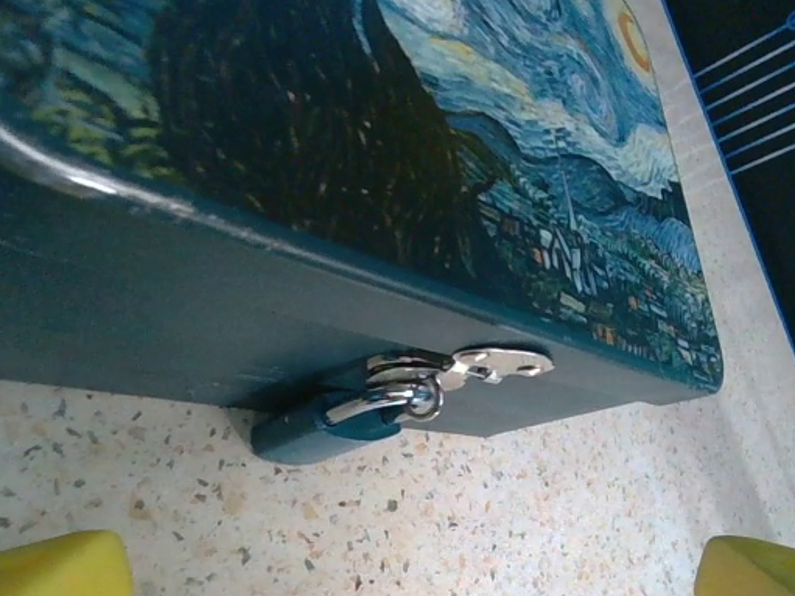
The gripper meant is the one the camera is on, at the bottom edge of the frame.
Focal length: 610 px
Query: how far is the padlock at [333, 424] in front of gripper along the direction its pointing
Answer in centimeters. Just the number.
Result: 3.2
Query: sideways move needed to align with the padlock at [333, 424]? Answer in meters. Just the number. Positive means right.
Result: -0.016
